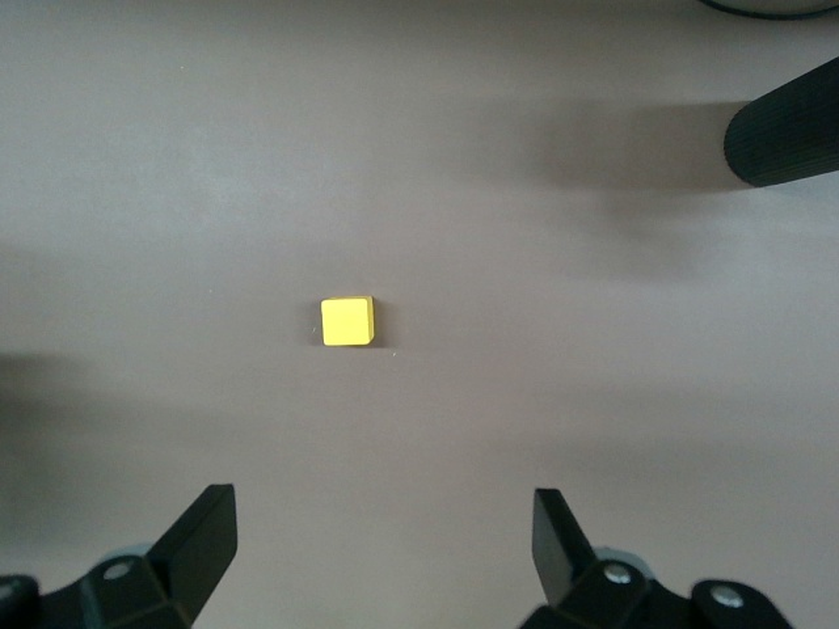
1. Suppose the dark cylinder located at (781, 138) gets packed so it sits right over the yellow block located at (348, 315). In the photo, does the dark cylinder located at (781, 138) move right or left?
left
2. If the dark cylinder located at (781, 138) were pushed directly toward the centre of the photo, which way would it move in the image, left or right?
left
